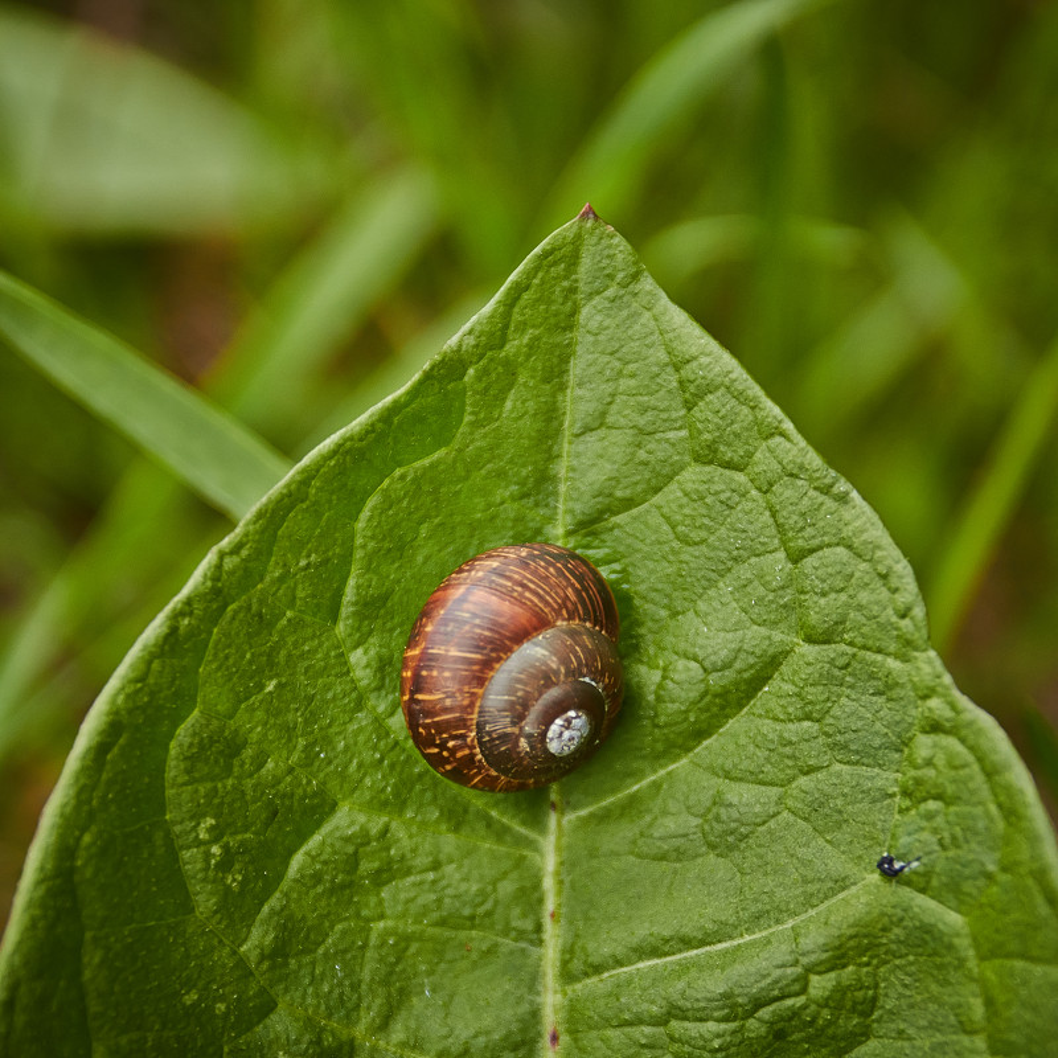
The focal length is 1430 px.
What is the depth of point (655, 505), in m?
0.113
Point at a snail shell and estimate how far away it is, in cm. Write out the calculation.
Pixel: (515, 668)
Opposite edges: (464, 784), (565, 549)
Span in the image = √((565 − 464)² + (784 − 549)²) = 256 px
Real span ≈ 2.0 cm
Distance = focal length × real span ÷ span in the image = 1430 × 2.0 ÷ 256 = 11.2 cm
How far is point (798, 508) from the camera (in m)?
0.109
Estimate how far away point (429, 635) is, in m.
0.112
